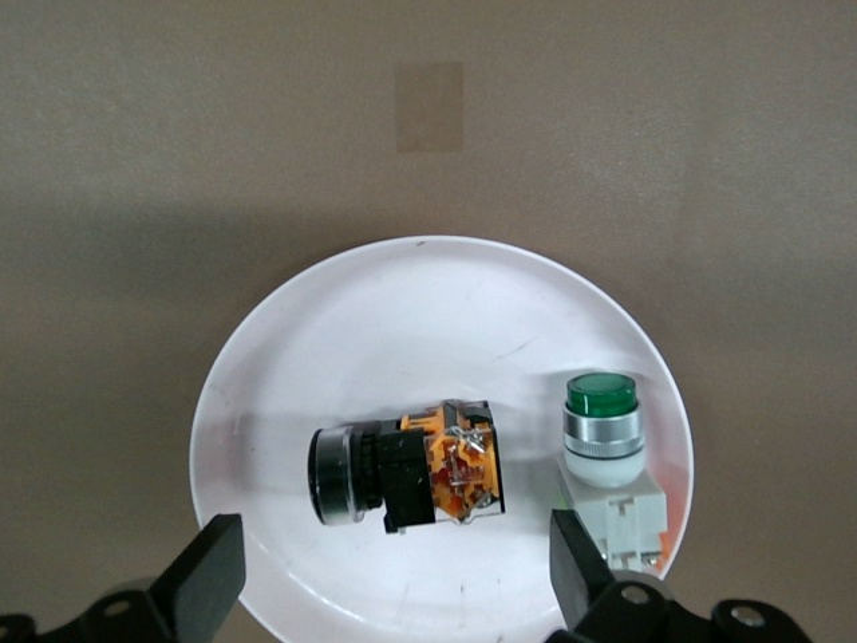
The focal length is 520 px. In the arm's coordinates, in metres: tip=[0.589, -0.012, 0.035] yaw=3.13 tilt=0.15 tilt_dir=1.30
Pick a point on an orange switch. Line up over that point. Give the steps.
Orange switch: pixel (417, 477)
Going straight down, the gripper lands at: (404, 497)
Offset right in the image ≈ 0.005 m
Offset up in the image ≈ 0.007 m
Image right, in the arm's axes = (cos(yaw), sin(yaw)) = (cos(3.13), sin(3.13)) = (-1.000, 0.012)
Image up, in the arm's axes = (-sin(yaw), cos(yaw)) = (-0.012, -1.000)
Move = offset right · image right + offset up · image up = 0.005 · (-1.000, 0.012) + 0.007 · (-0.012, -1.000) = (-0.005, -0.007) m
Target = tip + move = (0.589, -0.012) + (-0.005, -0.007) = (0.584, -0.019) m
Length of the move = √((-0.005)² + (-0.007)²) = 0.009 m
Lined up to begin with (within 0.02 m)? 0.009 < 0.02, so yes
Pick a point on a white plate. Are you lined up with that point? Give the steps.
White plate: pixel (336, 322)
Going straight down, the gripper lands at: (404, 497)
Offset right in the image ≈ -0.026 m
Offset up in the image ≈ 0.056 m
Image right, in the arm's axes = (cos(yaw), sin(yaw)) = (cos(3.13), sin(3.13)) = (-1.000, 0.012)
Image up, in the arm's axes = (-sin(yaw), cos(yaw)) = (-0.012, -1.000)
Move = offset right · image right + offset up · image up = -0.026 · (-1.000, 0.012) + 0.056 · (-0.012, -1.000) = (0.025, -0.056) m
Target = tip + move = (0.589, -0.012) + (0.025, -0.056) = (0.614, -0.068) m
Length of the move = √(0.025² + (-0.056)²) = 0.061 m
Lined up (within 0.02 m)? 0.061 ≥ 0.02, so no
